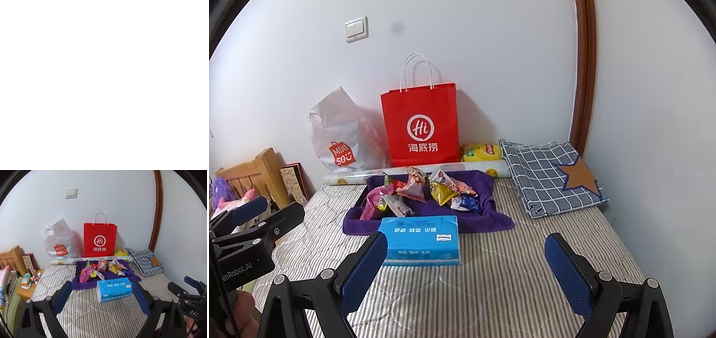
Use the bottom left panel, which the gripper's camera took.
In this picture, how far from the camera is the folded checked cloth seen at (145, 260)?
Approximately 59.1 cm
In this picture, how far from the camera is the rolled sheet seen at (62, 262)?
Approximately 50.6 cm
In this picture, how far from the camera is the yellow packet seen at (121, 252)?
Approximately 66.8 cm
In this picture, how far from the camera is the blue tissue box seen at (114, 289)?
Approximately 31.0 cm
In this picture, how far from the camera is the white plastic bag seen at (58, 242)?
Approximately 45.3 cm
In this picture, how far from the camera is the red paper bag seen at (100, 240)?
Approximately 54.8 cm
